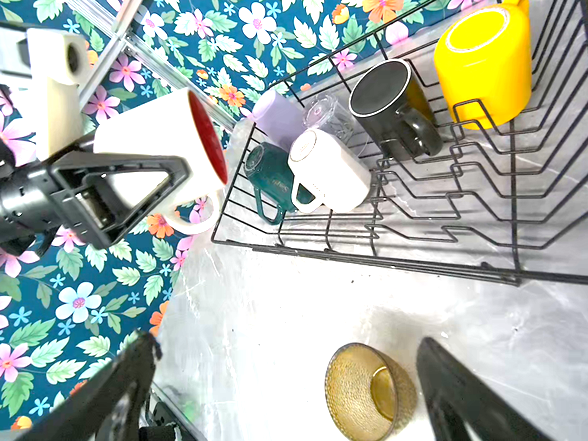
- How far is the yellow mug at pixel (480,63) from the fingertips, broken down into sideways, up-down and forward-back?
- right: 19.2 cm, up: 8.1 cm and forward: 21.8 cm
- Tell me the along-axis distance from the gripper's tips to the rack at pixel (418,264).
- 18.5 cm
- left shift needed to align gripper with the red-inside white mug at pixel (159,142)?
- yes
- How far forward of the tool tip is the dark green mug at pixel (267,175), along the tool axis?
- 33.0 cm
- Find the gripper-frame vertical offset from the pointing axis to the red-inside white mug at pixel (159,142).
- up: 3.4 cm
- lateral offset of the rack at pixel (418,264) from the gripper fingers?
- right: 16.4 cm
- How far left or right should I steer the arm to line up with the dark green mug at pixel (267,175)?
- left: 1.6 cm
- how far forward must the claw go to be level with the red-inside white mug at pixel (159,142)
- 13.0 cm
